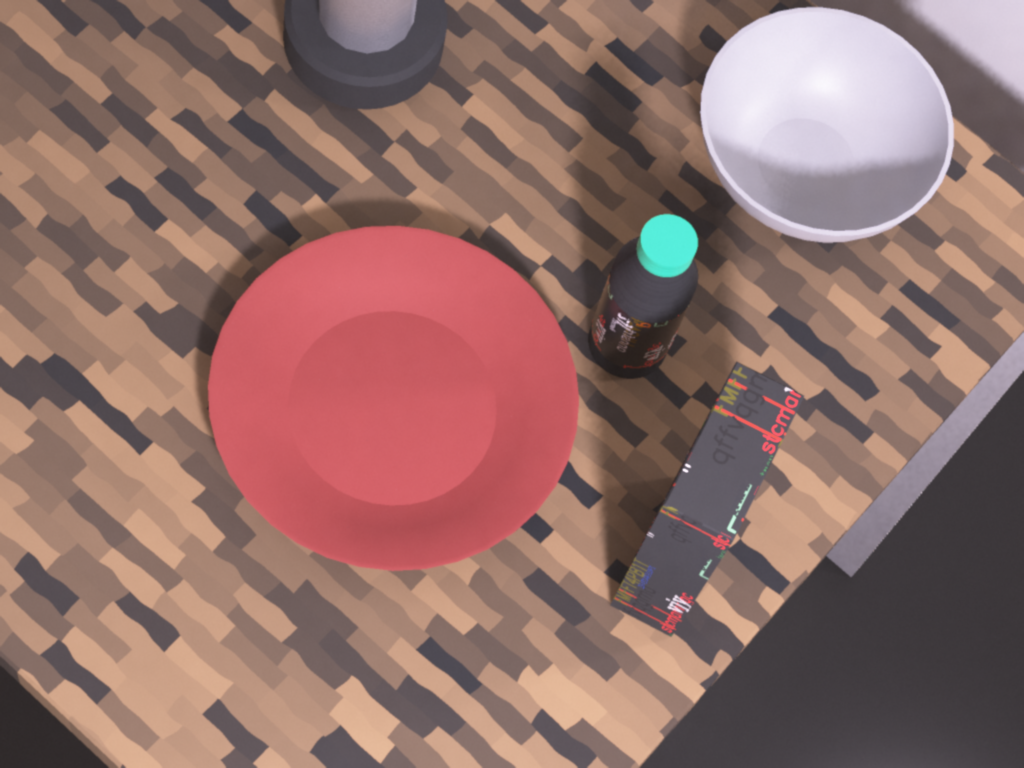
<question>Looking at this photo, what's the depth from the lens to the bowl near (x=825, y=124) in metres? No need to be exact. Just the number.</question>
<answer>1.4</answer>
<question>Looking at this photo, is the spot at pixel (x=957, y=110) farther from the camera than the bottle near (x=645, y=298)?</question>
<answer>Yes</answer>
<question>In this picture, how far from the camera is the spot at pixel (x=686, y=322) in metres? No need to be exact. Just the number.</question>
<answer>1.3</answer>
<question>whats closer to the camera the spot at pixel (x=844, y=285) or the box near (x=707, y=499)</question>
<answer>box near (x=707, y=499)</answer>
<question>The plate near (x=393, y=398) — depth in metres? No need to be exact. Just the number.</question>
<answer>1.3</answer>
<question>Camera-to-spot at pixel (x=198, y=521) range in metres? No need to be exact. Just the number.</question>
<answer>1.3</answer>
